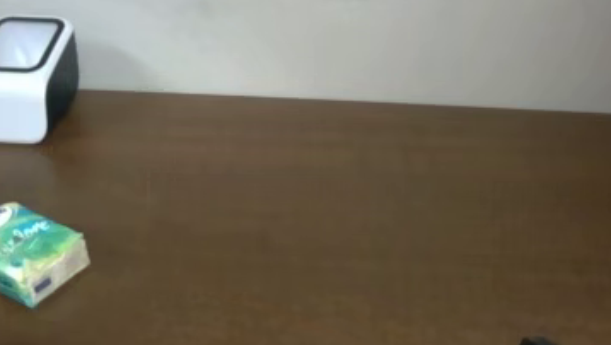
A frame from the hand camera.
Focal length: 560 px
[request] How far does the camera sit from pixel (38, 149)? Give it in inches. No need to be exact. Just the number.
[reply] 19
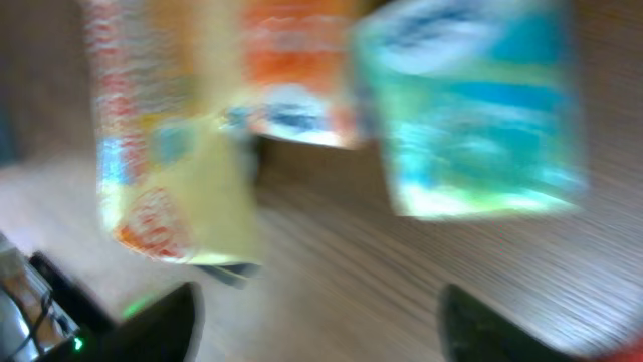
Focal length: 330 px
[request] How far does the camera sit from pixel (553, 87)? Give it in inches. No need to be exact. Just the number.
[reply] 4
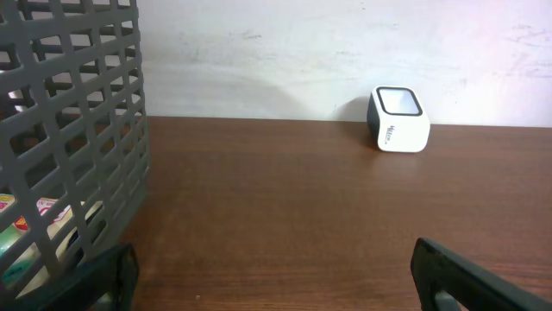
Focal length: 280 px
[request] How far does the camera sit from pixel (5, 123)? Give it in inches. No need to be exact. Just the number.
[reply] 6
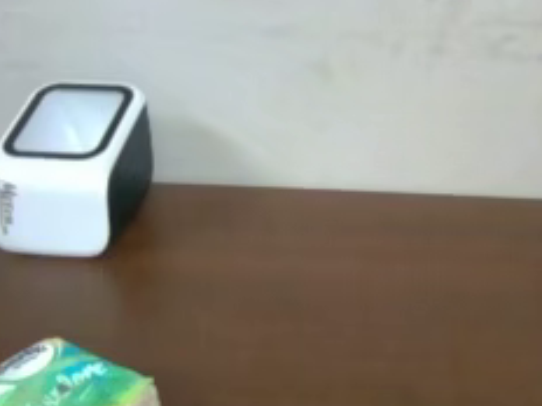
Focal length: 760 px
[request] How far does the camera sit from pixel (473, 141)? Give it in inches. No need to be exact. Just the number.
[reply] 24
